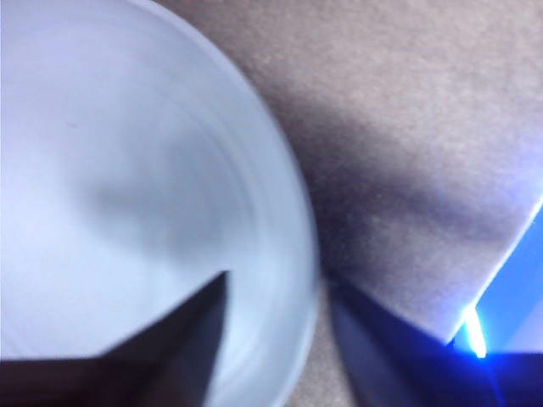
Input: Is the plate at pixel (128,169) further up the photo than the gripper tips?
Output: yes
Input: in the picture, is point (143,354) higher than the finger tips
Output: no
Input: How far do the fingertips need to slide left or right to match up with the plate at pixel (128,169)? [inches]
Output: 2.5 inches to the left
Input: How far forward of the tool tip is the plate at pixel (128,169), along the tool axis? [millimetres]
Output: 54 millimetres
